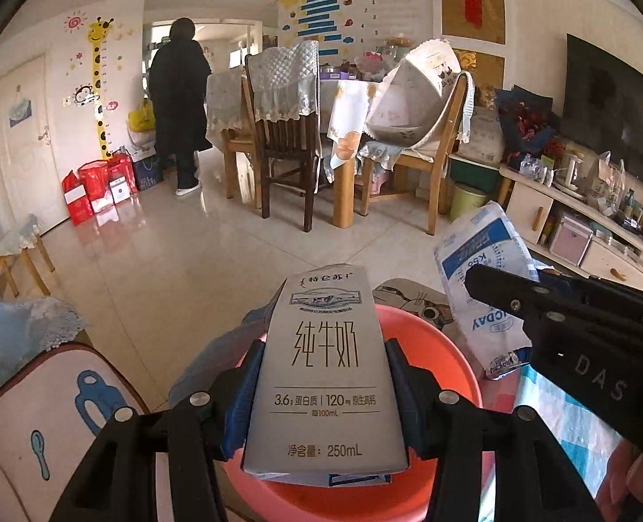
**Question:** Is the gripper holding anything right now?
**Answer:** Yes, it is holding a milk carton between its jaws.

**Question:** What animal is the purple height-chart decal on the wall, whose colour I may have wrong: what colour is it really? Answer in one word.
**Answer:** Yellow

**Question:** From the camera's viewpoint, is the surface at (216, 168) closer in than the pink round bin seen at (442, 352)? Answer yes or no.
**Answer:** No.

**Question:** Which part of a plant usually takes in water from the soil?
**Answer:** The roots

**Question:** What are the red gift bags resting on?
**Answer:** They are standing on the tiled floor next to the wall.

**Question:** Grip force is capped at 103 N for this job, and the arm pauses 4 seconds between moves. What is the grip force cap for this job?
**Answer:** 103 N

